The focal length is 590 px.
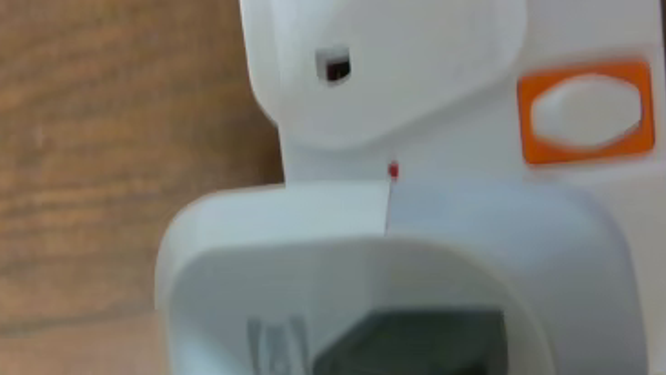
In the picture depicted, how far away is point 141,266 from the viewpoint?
0.499 feet

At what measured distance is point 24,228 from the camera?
0.16 metres

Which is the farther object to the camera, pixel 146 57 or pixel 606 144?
pixel 146 57

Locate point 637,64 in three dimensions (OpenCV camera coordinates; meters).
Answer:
(0.048, -0.020, 0.102)

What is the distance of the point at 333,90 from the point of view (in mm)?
107

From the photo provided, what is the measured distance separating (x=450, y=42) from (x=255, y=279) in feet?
0.17

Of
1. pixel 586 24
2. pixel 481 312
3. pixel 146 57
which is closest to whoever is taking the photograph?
pixel 481 312

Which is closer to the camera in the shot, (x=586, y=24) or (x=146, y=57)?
(x=586, y=24)

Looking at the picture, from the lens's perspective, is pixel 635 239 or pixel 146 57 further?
pixel 146 57

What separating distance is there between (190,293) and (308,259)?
0.02 meters

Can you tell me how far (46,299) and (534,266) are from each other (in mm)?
140

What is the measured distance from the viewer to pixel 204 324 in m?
0.09

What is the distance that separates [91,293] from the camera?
0.16 metres

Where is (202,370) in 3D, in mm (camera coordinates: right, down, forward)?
(-20, 28, 87)

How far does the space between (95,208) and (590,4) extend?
12.3 cm

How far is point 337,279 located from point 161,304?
3.1cm

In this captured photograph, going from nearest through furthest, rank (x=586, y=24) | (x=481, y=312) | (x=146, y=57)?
1. (x=481, y=312)
2. (x=586, y=24)
3. (x=146, y=57)

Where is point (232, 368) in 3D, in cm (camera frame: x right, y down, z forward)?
(-1.5, 2.7, 8.5)

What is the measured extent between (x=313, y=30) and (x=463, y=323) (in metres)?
0.06

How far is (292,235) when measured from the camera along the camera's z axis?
8.1 centimetres

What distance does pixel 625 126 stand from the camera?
0.335 feet

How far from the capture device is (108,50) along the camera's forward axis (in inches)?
5.92

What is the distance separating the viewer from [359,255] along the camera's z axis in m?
0.08
